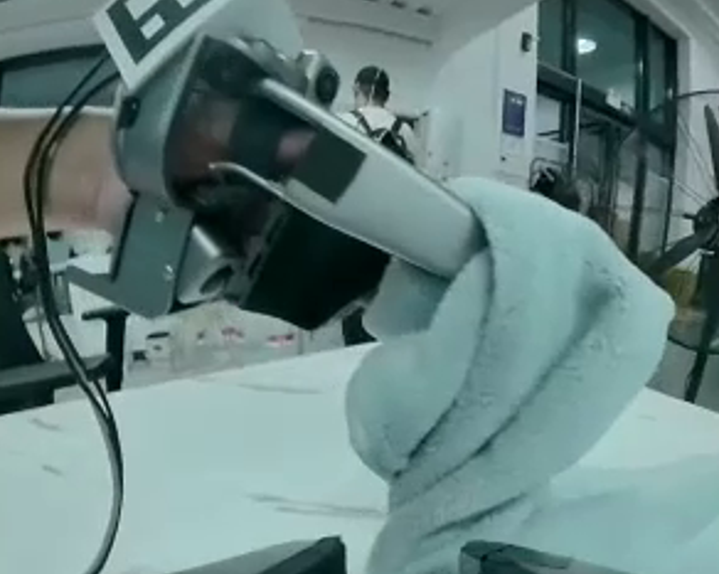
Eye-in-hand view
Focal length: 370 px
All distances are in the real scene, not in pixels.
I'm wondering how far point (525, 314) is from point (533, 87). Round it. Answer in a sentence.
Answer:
The segment joining point (533, 87) and point (525, 314) has a length of 174 inches.
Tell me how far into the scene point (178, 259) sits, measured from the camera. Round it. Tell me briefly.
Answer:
Point (178, 259) is at a depth of 6 inches.
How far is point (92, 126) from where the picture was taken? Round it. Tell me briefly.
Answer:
Along the camera's viewing axis, point (92, 126) is 6 inches out.
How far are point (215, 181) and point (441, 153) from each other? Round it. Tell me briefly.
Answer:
As the crow flies, point (215, 181) to point (441, 153) is 136 inches.
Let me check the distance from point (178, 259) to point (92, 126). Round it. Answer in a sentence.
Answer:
Taking depth into account, point (178, 259) and point (92, 126) are 4 inches apart.
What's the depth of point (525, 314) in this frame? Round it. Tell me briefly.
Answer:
Measured from the camera, point (525, 314) is 4 inches away.
